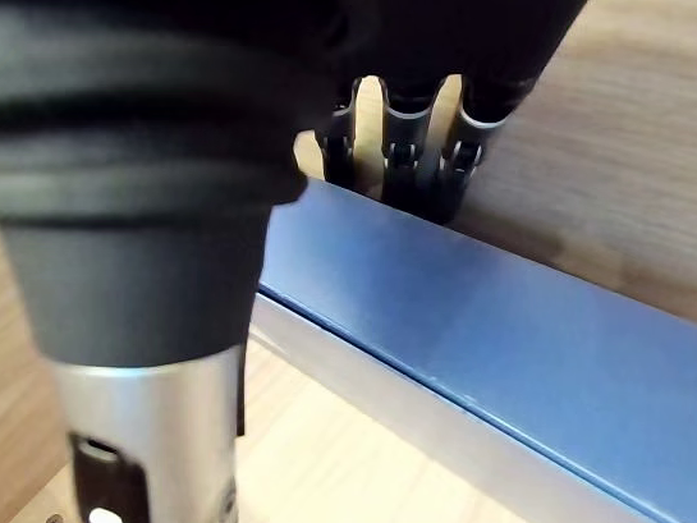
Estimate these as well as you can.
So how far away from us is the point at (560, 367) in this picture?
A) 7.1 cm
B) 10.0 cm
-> B
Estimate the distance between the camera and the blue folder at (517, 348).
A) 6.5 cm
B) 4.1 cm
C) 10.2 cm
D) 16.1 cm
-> C
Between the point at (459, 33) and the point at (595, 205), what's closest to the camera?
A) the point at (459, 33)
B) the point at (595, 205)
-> A
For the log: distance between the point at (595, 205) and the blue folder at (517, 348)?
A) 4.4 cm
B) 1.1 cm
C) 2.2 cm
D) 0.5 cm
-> A
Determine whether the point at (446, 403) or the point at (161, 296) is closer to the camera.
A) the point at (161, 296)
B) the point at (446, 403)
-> A
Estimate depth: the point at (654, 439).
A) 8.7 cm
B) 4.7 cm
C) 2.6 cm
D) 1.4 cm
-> A
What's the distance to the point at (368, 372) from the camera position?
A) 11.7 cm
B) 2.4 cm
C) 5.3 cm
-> A
